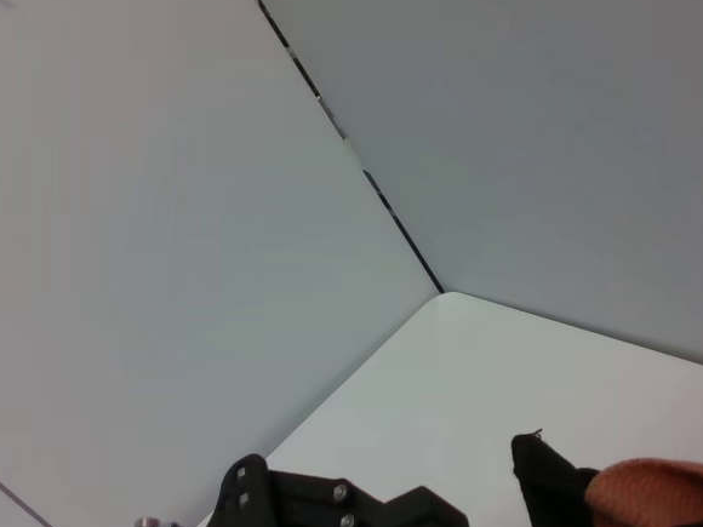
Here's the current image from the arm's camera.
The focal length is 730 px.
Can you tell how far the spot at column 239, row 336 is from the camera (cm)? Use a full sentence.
From where the picture was taken, the spot at column 239, row 336 is about 65.0cm away.
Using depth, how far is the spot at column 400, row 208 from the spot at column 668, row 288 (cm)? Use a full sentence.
The direct distance between the spot at column 400, row 208 and the spot at column 668, row 288 works out to 28.1cm.
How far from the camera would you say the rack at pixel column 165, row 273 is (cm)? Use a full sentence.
I can't answer that: there isn't a rack in the photo.
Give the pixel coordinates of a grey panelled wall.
column 196, row 224
